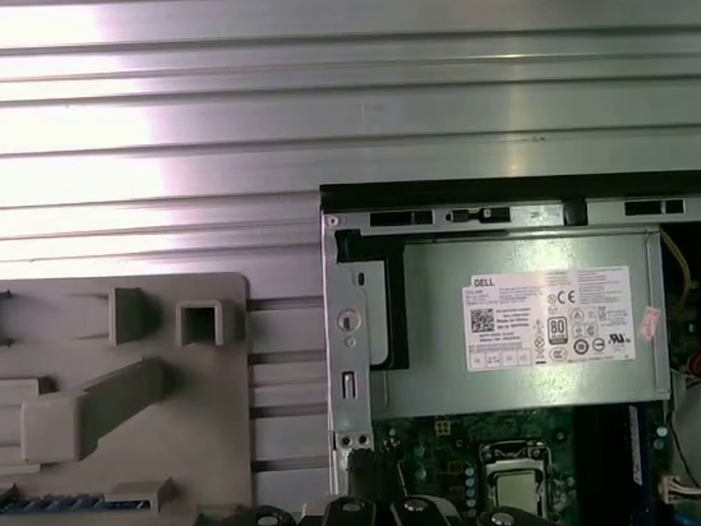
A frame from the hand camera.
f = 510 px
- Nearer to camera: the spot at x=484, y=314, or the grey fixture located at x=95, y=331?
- Going with the spot at x=484, y=314.
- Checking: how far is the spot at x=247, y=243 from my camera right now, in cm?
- I'd say 37.5 centimeters.
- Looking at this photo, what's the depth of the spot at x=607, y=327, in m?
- Roughly 0.228 meters from the viewpoint.
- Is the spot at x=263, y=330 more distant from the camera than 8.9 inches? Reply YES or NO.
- YES
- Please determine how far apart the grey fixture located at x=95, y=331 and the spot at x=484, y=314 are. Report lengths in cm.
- Close to 27.8 centimeters.
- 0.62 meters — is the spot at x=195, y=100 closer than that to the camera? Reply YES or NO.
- YES
